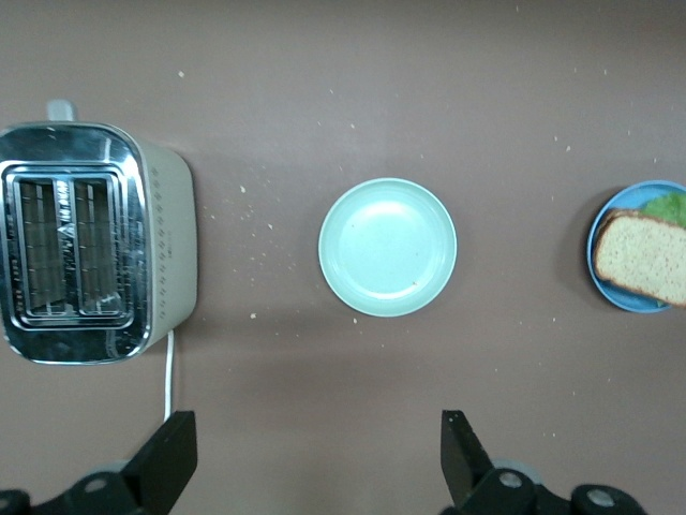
The span of the mint-green plate at (387, 246) from edge to edge is 0.201 metres.
The mint-green plate at (387, 246) lies at a distance from the sandwich at (643, 258) of about 0.369 metres.
The picture puts the mint-green plate at (387, 246) at a depth of 0.615 metres.
The scene depth at the sandwich is 0.594 metres.
The picture puts the toaster at a depth of 0.440 metres.
